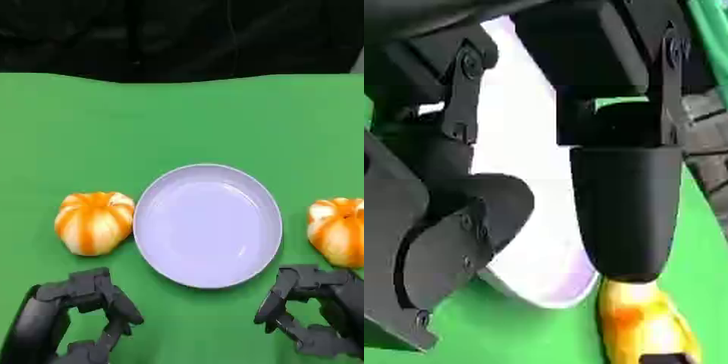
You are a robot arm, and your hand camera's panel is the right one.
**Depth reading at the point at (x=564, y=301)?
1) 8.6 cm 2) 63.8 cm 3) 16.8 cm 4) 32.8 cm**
4

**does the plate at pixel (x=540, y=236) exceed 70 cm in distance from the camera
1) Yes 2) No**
2

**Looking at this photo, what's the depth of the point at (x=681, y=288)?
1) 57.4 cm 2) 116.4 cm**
1

